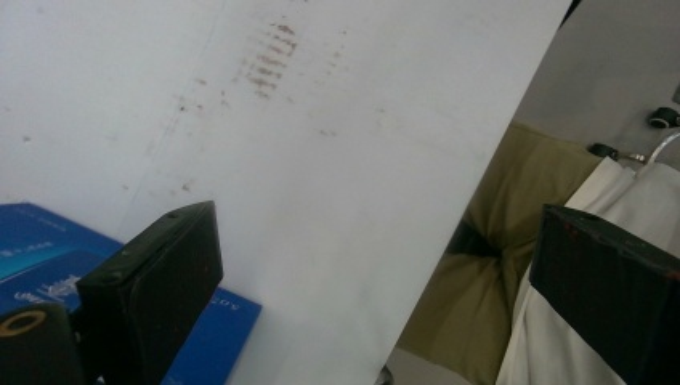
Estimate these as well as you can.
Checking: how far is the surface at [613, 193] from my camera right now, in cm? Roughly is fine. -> Maybe 41 cm.
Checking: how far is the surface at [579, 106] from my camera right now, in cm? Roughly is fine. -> Maybe 122 cm.
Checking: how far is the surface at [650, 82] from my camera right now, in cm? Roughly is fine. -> Maybe 123 cm.
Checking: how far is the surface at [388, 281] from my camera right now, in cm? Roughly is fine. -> Maybe 34 cm.
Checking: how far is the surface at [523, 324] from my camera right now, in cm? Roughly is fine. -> Maybe 41 cm.
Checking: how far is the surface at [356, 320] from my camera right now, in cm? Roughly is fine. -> Maybe 34 cm.
